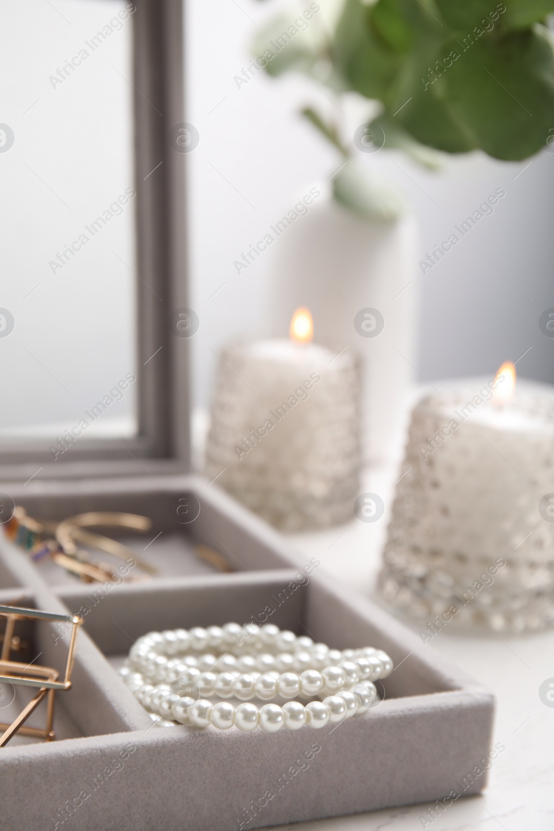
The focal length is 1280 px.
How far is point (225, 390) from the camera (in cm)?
59.0
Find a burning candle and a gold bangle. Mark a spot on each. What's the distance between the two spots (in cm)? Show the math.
Burning candle: at (287, 428), depth ≈ 57.4 cm
Gold bangle: at (99, 540), depth ≈ 54.6 cm
Difference in the image plane ≈ 9.4 cm
Depth difference = 57.4 - 54.6 = 2.8 cm
Straight-line distance = sqrt(difference in the image plane^2 + depth difference^2) = sqrt(9.4^2 + 2.8^2) = 9.8 cm
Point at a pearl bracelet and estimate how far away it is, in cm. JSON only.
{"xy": [248, 678], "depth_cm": 40.2}
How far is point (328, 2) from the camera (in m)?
0.633
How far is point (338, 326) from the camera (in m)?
0.639
